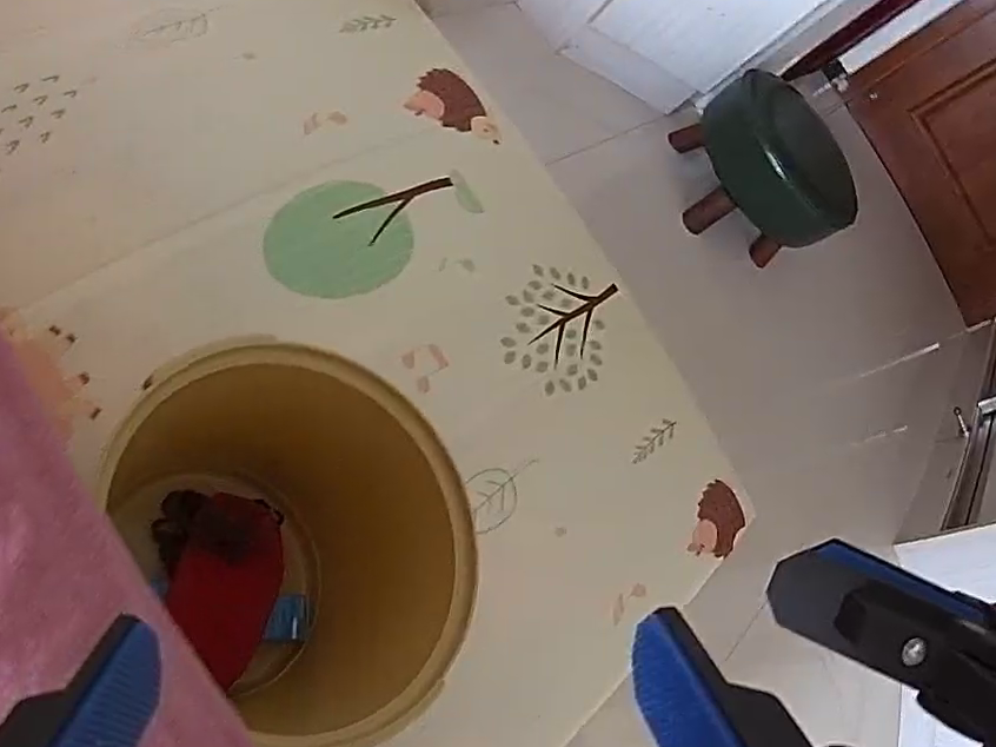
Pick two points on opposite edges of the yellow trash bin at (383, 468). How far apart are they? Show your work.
True size ≈ 29.6 cm
Edges: (196, 352), (424, 709)
Size in the image = sqrt((424 - 196)^2 + (709 - 352)^2) = 424 px
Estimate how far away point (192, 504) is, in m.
0.692
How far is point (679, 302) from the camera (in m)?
1.158
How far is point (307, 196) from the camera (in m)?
0.878
